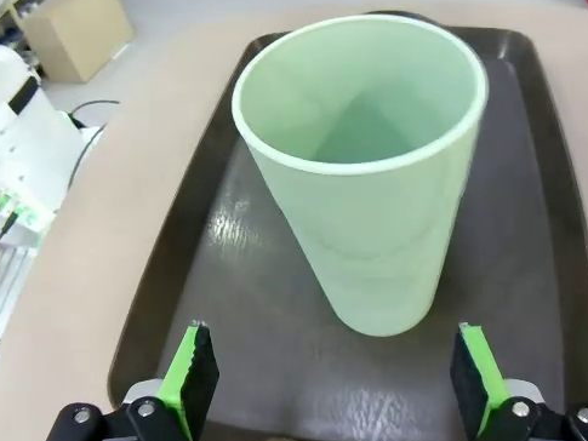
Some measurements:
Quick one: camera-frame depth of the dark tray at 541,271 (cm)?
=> around 25.0 centimetres
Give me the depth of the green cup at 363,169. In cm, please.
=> around 11.8 centimetres
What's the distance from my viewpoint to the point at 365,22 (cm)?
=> around 16.6 centimetres
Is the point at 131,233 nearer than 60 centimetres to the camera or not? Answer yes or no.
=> yes
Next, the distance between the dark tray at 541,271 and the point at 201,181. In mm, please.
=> around 257 millimetres
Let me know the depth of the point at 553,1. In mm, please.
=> around 1936 millimetres
